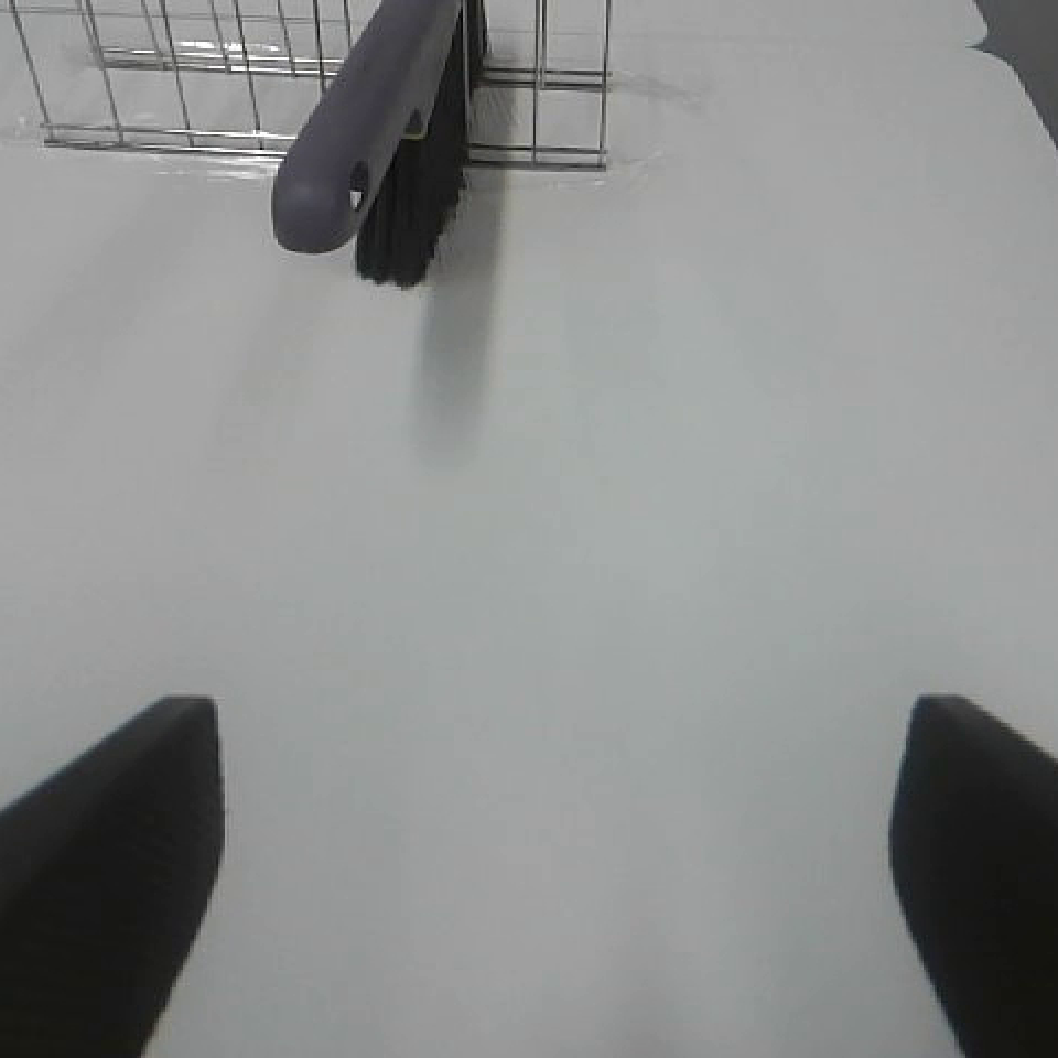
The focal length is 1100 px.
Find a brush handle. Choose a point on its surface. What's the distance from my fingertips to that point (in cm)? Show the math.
Where the fingertips would meet: at (562, 776), depth ≈ 12.0 cm
Brush handle: at (375, 104), depth ≈ 38.9 cm
Ahead = object depth - fingertip depth = 38.9 - 12.0 = 26.9 cm
Right of the fingertips ≈ -6.5 cm
Down from the fingertips ≈ -16.7 cm
Total distance = √(ahead² + right² + down²) = √(26.9² + (-6.5)² + (-16.7)²) = 32.3 cm
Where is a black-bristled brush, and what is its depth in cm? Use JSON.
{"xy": [375, 164], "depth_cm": 38.1}
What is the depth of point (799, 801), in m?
0.366
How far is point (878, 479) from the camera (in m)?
0.460
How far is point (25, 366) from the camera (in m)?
0.480
